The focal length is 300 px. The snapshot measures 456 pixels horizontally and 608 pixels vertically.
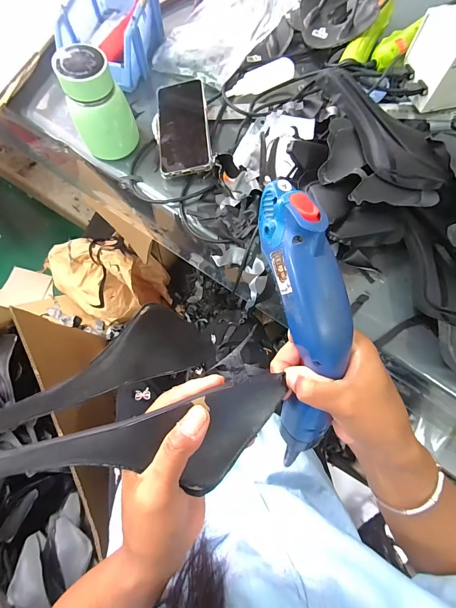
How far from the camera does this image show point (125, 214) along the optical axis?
81.6 centimetres

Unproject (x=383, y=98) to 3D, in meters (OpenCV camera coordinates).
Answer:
(0.253, -0.334, 0.488)

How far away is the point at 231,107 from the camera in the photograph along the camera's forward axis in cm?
47.2

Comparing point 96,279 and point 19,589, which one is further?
point 96,279

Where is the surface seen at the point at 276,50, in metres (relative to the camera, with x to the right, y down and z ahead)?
(0.085, -0.441, 0.523)

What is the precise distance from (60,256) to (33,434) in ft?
2.073

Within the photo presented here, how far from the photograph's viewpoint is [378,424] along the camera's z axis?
0.207 m

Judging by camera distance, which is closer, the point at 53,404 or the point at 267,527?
the point at 53,404

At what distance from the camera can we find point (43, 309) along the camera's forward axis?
1.251 metres

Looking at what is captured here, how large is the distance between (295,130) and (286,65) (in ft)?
0.473

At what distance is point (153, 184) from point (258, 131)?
0.177 meters

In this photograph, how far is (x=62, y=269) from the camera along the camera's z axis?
1097 millimetres

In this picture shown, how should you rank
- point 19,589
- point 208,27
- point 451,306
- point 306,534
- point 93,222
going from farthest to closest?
point 93,222, point 19,589, point 208,27, point 451,306, point 306,534

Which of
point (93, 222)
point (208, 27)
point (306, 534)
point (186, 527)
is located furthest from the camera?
point (93, 222)

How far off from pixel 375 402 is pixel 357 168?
312mm

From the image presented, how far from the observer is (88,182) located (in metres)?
0.845

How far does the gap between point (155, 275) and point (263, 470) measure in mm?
755

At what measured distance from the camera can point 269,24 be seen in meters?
0.414

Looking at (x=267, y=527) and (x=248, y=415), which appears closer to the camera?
(x=248, y=415)

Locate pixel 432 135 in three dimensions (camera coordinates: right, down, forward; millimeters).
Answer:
(281, -231, 412)

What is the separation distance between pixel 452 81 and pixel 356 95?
0.468ft

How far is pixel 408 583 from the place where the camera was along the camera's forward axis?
0.227 meters

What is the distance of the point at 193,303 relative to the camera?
1.090 meters
